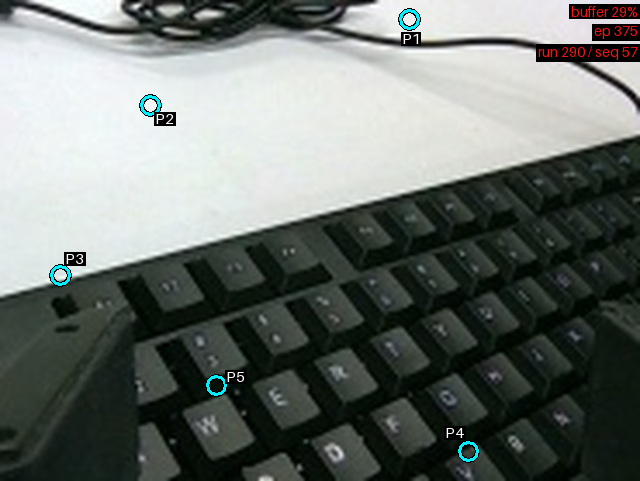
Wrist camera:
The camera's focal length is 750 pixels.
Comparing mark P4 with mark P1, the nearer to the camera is mark P4.
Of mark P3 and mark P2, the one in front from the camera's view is mark P3.
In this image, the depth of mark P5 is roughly 6.9 inches.
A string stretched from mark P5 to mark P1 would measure 11.3 inches.
